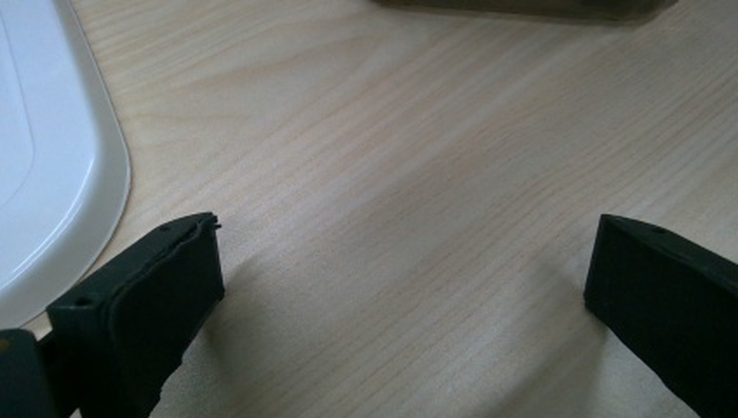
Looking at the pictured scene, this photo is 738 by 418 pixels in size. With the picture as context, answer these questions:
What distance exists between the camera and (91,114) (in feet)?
0.357

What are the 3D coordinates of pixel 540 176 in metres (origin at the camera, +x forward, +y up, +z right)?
(0.111, 0.010, 0.051)

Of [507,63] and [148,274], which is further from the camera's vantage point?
[507,63]

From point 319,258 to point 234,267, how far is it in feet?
0.075

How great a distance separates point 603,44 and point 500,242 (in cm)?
9.0

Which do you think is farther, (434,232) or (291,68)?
(291,68)

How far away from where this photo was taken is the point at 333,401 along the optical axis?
8.6 centimetres

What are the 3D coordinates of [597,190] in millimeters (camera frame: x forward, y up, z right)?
(109, 5, 66)

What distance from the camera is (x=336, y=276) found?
0.325 ft

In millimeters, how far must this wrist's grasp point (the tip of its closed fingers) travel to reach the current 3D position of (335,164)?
29

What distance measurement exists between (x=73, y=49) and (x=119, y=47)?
17 millimetres

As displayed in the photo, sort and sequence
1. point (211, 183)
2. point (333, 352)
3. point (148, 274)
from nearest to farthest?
1. point (148, 274)
2. point (333, 352)
3. point (211, 183)

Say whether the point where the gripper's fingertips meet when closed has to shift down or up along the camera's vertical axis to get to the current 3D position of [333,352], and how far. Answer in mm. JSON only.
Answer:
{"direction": "down", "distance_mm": 27}

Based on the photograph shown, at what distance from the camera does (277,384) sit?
8.8 cm

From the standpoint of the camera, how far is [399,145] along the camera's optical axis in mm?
117

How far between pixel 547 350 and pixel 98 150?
5.05 inches

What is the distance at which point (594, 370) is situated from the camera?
3.47 inches

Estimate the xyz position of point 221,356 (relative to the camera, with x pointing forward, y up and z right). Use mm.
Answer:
(91, -35, -36)

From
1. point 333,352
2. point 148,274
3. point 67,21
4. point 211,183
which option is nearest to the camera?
point 148,274

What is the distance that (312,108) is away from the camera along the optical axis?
0.123m

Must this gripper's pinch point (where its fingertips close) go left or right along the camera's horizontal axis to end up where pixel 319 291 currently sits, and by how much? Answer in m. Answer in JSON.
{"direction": "left", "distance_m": 0.022}

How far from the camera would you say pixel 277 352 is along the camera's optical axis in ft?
0.299

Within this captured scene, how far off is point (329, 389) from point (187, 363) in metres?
0.035

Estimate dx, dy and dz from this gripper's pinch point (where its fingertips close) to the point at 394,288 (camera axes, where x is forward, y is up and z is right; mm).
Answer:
(-16, -13, -3)

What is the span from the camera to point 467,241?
0.337 ft

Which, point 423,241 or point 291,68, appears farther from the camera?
point 291,68

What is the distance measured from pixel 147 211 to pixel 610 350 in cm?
12.8
